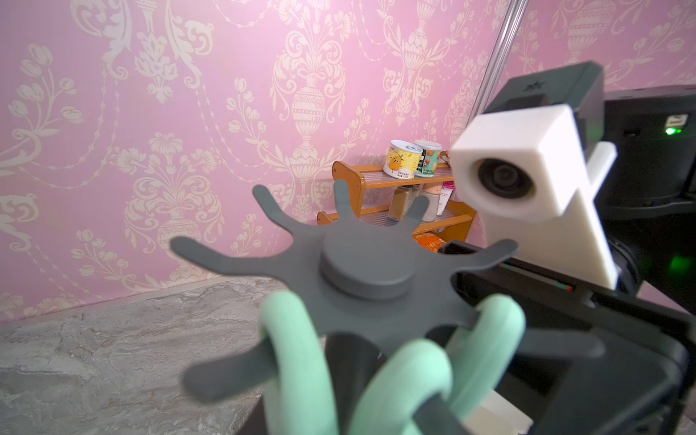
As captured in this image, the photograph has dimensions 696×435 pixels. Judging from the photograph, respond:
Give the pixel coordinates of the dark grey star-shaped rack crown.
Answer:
[361, 263]

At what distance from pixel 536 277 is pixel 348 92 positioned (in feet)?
1.86

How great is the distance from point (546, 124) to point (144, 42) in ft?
1.78

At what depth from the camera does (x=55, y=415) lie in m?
0.34

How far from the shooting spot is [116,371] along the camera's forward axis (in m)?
0.40

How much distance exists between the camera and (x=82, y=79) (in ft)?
1.21

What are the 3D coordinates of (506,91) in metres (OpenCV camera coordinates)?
(0.062, -0.044, 0.094)

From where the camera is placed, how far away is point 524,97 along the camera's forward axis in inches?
3.36

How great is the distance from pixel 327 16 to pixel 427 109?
37.7 centimetres

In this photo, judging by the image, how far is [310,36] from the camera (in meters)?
0.50

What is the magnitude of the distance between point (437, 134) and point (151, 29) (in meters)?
0.74

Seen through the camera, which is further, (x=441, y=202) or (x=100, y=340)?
(x=441, y=202)

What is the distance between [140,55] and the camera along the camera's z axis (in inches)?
15.32

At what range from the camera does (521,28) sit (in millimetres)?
719

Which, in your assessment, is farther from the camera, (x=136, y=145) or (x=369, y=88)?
(x=369, y=88)

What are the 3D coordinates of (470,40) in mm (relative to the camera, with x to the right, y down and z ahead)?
(359, -464, 698)

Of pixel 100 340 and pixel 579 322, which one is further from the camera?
pixel 100 340

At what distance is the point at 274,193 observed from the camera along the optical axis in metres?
0.60
